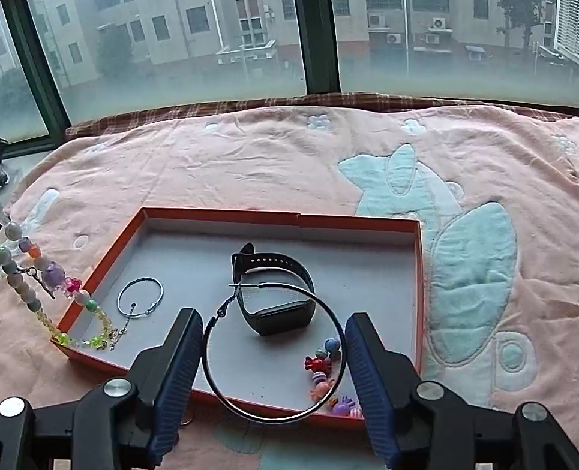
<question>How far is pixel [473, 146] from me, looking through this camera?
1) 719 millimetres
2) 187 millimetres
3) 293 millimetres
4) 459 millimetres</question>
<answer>4) 459 millimetres</answer>
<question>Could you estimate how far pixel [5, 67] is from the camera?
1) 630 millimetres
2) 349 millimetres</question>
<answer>1) 630 millimetres</answer>
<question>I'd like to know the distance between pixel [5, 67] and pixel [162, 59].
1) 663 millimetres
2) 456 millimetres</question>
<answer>2) 456 millimetres</answer>
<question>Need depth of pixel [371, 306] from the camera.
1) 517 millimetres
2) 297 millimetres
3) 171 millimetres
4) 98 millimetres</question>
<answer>2) 297 millimetres</answer>
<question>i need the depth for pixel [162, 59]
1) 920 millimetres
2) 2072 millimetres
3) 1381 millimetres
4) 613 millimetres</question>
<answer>4) 613 millimetres</answer>
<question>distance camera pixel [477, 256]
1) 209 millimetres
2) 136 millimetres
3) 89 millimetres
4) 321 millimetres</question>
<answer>4) 321 millimetres</answer>
